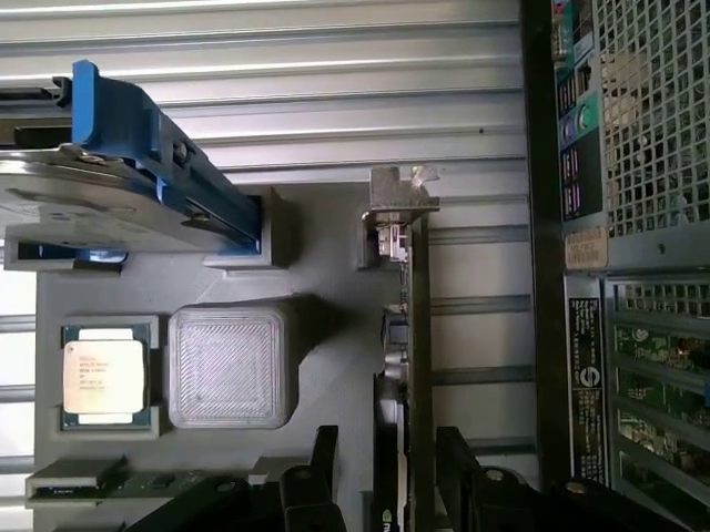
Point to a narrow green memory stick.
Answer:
(111,483)

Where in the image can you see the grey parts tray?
(333, 266)

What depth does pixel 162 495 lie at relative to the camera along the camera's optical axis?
0.209 m

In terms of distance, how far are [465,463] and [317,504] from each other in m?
0.042

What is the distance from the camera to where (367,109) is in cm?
25.2

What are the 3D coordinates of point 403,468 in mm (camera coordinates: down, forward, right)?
(74, 163, 18)

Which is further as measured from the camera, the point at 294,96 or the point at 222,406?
the point at 294,96

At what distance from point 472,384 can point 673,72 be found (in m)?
0.169

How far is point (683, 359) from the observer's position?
0.719ft

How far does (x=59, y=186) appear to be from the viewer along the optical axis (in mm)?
106

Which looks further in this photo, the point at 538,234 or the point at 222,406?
the point at 538,234

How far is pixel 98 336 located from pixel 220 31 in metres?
0.186

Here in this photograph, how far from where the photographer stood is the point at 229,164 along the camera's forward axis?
9.91 inches

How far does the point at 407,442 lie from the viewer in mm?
164

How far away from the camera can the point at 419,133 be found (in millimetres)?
251

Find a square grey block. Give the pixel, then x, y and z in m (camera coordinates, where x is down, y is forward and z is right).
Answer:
(230, 367), at (0.022, 0.098, -0.028)

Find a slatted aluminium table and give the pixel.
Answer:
[277,78]

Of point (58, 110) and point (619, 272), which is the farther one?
point (619, 272)

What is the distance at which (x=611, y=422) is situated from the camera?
0.220m

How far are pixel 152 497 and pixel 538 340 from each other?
0.682 ft

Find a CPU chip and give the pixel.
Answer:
(103, 381)

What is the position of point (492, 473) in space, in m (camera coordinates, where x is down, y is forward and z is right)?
(0.047, 0.101, 0.032)
